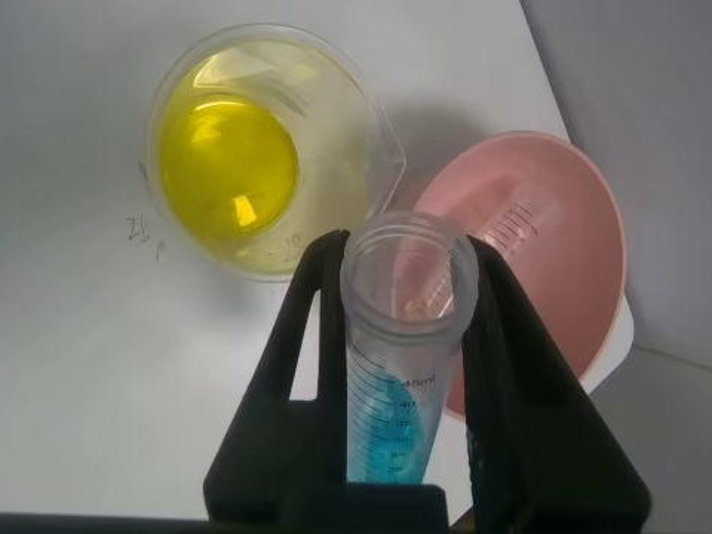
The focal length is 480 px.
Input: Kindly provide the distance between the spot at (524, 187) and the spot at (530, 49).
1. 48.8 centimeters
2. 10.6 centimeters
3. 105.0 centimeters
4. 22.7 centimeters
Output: 2. 10.6 centimeters
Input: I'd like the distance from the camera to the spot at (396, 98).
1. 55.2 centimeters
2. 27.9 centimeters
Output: 2. 27.9 centimeters
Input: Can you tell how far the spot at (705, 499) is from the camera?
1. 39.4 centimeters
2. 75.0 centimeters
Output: 1. 39.4 centimeters
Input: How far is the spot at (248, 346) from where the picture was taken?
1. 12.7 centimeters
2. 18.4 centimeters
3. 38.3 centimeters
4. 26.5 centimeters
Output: 4. 26.5 centimeters
